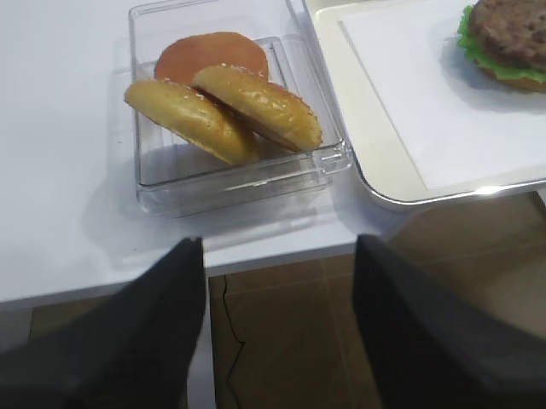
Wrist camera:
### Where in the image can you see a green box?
green box not found

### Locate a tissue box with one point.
not in this picture

### Where in the image do you see the bun box, and how far from the camera (in centimetres)?
(158, 183), 26.8 centimeters

